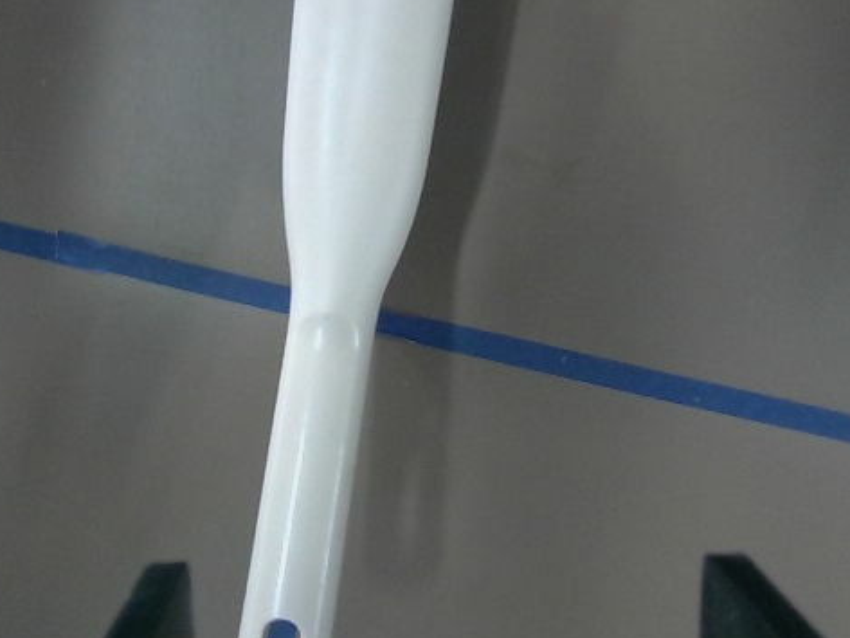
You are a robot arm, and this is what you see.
In the wrist camera image, what side-to-side and up-down translation aligns the tool tip with the white brush seen at (359, 112)? (in cm) Answer in a sentence. The horizontal and vertical correction to target the white brush seen at (359, 112) is 1.7 centimeters to the left and 9.4 centimeters up.
Tool tip moves 10 centimeters along its heading. Still short of the white brush seen at (359, 112) afterwards? Yes or no? no
